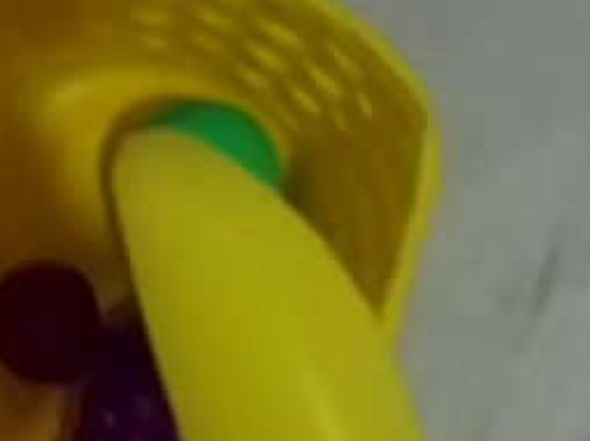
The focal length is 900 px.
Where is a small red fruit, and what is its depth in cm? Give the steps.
Location: (36, 316)
Opposite edges: (23, 376), (60, 266)
Apparent size = sqrt((60 - 23)**2 + (376 - 266)**2) = 116 px
Actual size ~ 4.9 cm
Depth = focal length * actual size / apparent size = 900 * 4.9 / 116 = 38.0 cm
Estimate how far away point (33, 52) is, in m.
0.35
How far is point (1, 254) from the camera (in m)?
0.37
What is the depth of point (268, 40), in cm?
34.8
